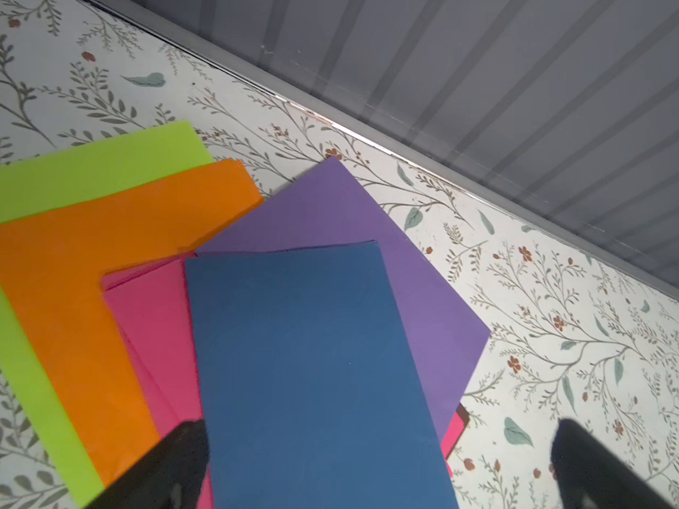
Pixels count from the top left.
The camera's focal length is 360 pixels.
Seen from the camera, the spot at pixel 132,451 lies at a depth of 8.0 inches.
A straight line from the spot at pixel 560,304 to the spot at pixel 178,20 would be 18.5 inches long.
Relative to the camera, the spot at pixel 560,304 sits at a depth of 15.1 inches.
